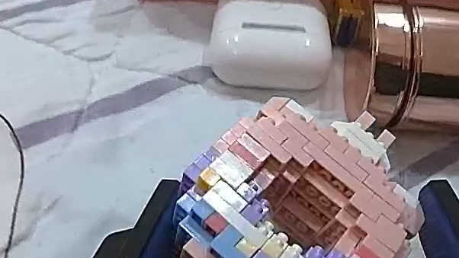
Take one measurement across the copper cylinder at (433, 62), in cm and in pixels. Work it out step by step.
Physical size ≈ 3.9 cm
Opposite edges: (426, 129), (440, 8)
Size in the image = √((440 - 426)² + (129 - 8)²) = 122 px
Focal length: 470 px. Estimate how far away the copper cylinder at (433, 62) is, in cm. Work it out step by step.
Distance = focal length · physical size / size in the image = 470 · 3.9 / 122 = 15.0 cm
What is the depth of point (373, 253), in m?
0.094
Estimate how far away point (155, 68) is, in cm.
16.0
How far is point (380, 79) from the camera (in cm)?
13.8
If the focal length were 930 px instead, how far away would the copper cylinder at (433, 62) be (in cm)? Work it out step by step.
Distance = focal length · physical size / size in the image = 930 · 3.9 / 122 = 29.7 cm
